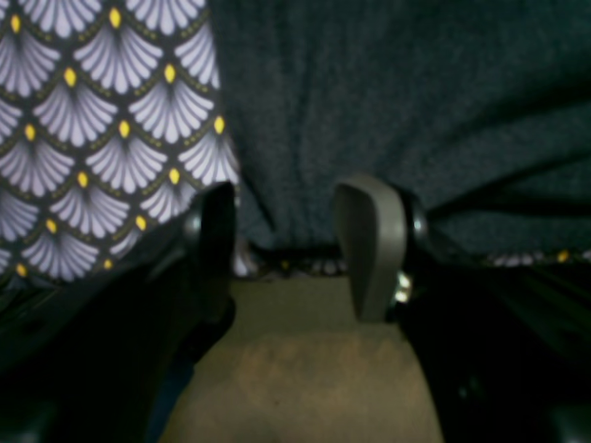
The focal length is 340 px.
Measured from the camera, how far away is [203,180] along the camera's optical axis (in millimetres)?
140

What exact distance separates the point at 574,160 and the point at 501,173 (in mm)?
28

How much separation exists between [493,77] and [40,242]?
0.200 meters

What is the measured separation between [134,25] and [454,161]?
0.441 feet

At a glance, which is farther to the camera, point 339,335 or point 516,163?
point 339,335

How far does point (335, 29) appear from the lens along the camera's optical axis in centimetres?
12.6

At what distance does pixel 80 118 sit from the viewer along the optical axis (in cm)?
13.7

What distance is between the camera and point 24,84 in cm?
13.3

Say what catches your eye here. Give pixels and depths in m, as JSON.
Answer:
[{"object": "shirt", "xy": [449, 111], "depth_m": 0.130}]

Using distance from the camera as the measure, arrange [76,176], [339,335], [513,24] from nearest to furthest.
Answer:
1. [513,24]
2. [76,176]
3. [339,335]

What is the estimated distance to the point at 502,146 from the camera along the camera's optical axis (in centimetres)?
13.1

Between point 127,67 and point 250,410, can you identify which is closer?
point 127,67

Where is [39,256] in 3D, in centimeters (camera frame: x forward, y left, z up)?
(15.0, 11.5, -1.6)

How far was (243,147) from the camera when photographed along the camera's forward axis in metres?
0.135

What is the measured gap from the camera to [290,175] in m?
0.131

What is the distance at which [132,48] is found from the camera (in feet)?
0.429

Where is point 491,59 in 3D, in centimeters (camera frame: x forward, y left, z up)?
(12.5, -7.3, 6.1)
